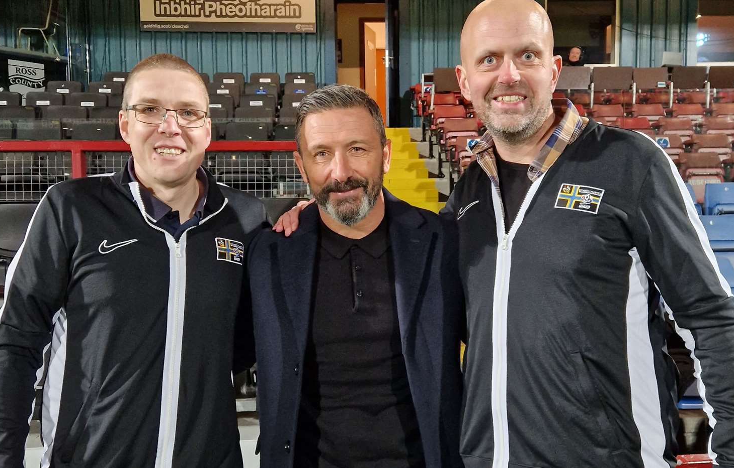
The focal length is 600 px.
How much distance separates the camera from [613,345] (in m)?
1.28

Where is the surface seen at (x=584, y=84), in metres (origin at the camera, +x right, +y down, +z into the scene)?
(2.71, -1.86, 7.38)

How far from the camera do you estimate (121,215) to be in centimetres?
146

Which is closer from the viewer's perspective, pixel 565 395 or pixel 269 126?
pixel 565 395

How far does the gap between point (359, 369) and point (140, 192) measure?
70 centimetres

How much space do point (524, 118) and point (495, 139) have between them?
0.09m

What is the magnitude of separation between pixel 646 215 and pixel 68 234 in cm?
131

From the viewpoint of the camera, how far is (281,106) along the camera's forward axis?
8892 millimetres

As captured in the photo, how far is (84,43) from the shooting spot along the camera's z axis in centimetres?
1047

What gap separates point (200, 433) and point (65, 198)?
2.14 feet

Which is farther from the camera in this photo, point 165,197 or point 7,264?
point 7,264

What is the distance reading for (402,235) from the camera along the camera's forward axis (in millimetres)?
1552

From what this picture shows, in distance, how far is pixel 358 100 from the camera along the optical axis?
1.58 meters

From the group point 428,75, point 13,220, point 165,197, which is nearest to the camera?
point 165,197

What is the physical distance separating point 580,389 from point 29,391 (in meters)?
1.23

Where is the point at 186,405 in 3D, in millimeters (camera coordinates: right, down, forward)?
(-424, 405, 1416)

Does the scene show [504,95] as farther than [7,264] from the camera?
No

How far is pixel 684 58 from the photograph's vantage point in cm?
1045

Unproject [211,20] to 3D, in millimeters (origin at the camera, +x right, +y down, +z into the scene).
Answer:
(-2700, -3707, 10326)

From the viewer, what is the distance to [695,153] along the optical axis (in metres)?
5.30

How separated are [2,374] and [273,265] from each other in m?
0.64

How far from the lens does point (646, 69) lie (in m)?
8.25

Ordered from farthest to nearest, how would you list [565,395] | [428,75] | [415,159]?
[428,75], [415,159], [565,395]
